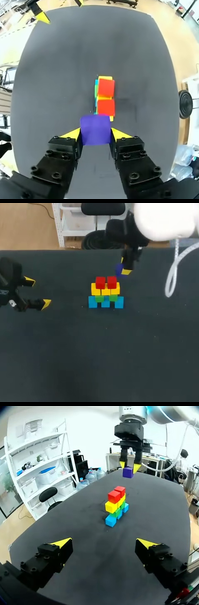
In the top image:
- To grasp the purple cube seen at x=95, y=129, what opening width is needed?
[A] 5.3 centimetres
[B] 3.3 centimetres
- [B] 3.3 centimetres
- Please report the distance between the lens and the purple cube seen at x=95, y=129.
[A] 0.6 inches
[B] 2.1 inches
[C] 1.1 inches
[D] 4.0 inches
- [D] 4.0 inches
